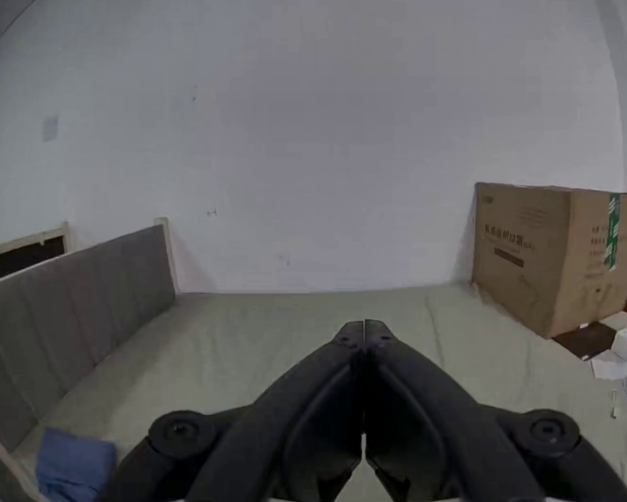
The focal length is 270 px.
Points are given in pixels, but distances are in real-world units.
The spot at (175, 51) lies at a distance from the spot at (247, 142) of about 0.679 meters.
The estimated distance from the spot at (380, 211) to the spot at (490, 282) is 0.610 meters.
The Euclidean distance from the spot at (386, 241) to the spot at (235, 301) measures 0.752 meters.
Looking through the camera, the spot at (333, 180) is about 1.133 meters away.
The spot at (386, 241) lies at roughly 1.189 meters from the camera.
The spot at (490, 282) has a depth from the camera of 1.021 meters.
